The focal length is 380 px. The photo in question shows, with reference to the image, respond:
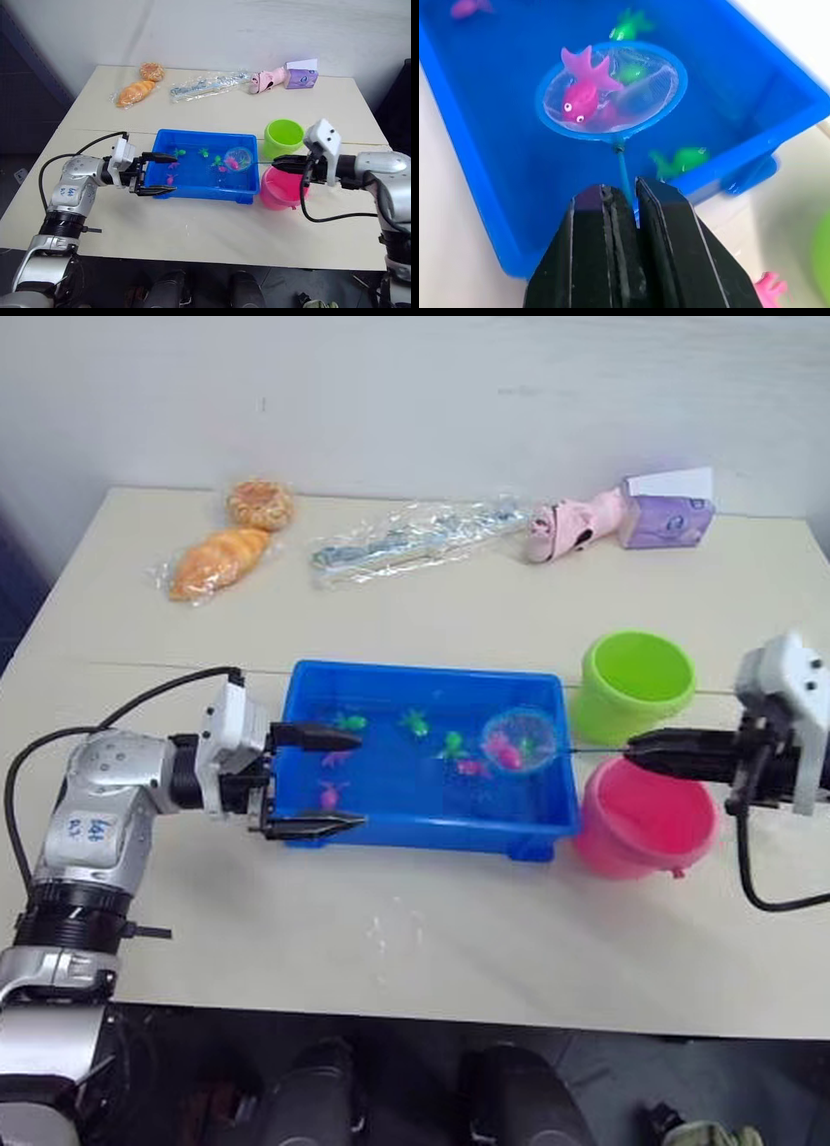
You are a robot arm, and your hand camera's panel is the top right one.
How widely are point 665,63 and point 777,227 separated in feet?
0.440

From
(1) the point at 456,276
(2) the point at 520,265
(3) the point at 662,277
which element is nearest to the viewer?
(3) the point at 662,277

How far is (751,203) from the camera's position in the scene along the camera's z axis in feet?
0.844

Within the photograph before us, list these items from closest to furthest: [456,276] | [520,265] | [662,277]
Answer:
[662,277] → [520,265] → [456,276]

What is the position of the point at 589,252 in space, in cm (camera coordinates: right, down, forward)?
(-0.6, 1.6, 6.3)

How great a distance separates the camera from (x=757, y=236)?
0.806ft

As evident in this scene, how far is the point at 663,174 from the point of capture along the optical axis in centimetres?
24.8

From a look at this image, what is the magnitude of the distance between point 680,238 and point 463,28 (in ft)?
1.063

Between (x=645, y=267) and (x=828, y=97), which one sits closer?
(x=645, y=267)

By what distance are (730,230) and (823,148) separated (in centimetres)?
9.5

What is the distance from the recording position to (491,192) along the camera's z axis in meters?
0.188

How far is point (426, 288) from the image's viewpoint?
23.5 centimetres

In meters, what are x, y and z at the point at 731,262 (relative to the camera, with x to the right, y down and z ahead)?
(0.018, 0.018, 0.064)

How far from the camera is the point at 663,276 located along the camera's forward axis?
0.203ft

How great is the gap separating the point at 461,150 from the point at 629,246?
0.522 ft

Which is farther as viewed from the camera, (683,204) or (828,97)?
(828,97)

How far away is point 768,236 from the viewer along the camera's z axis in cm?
24.6

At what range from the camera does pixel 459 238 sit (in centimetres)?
25.1

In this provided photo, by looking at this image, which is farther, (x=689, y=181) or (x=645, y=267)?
(x=689, y=181)

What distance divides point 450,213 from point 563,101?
0.424 feet

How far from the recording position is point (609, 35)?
1.015 ft

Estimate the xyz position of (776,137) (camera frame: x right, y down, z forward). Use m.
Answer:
(0.080, -0.008, 0.206)

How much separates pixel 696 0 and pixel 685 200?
22.3 cm
